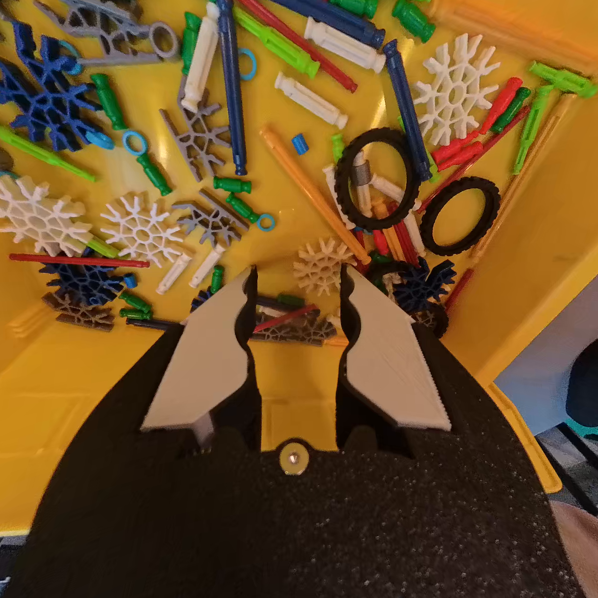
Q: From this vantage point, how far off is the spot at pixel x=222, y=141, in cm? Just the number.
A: 10.9
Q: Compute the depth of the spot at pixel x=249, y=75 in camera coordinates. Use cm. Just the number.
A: 10.0
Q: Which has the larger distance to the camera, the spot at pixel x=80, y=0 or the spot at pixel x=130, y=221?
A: spot at pixel x=130, y=221
